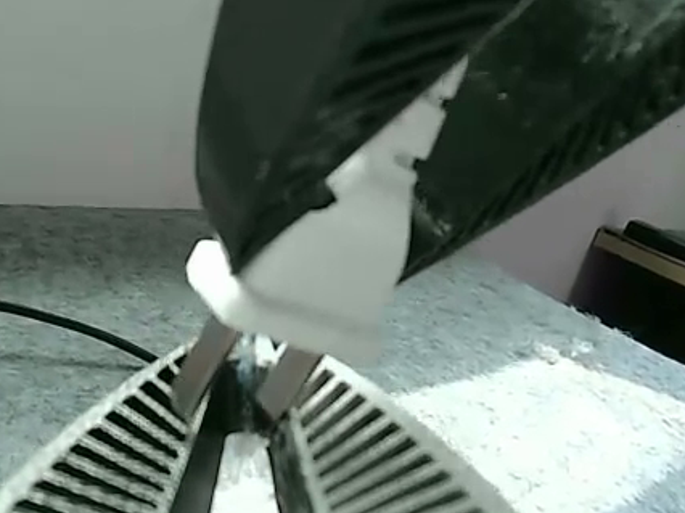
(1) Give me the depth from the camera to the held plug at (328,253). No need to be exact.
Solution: 8 cm
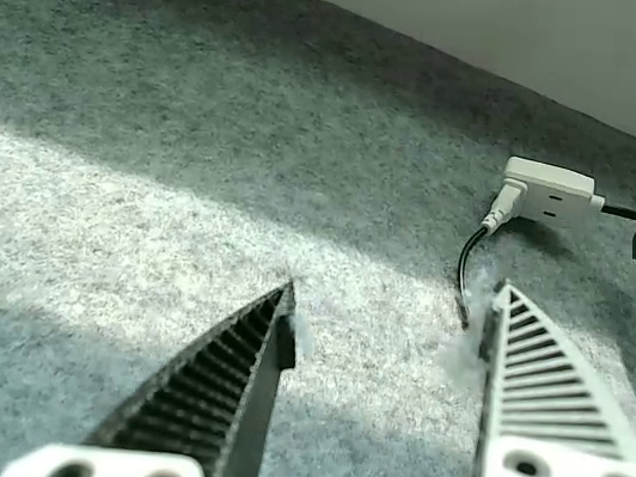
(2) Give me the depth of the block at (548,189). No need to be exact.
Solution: 31 cm
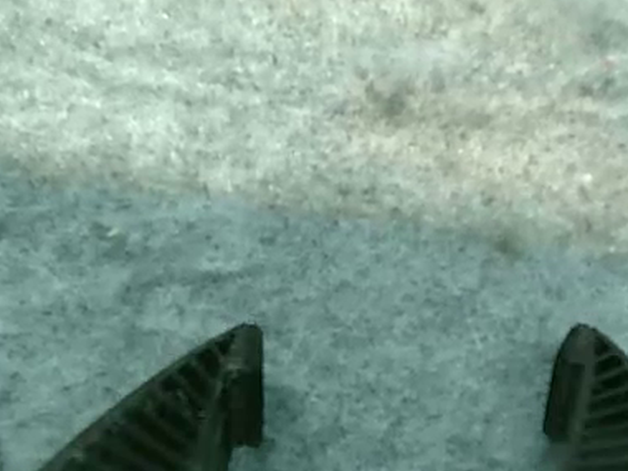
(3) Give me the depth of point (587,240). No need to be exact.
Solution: 13 cm
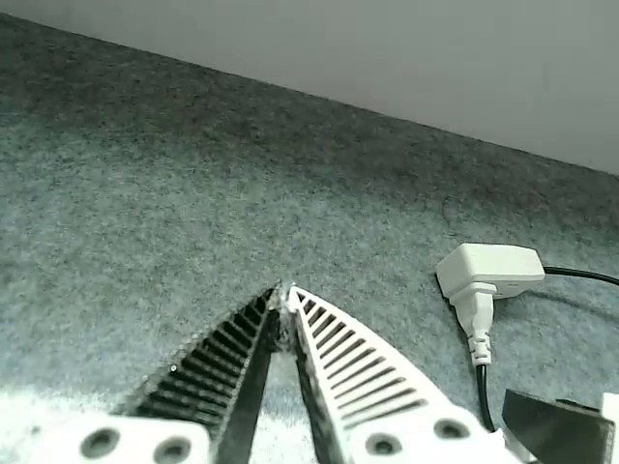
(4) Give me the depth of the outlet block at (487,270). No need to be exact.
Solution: 21 cm
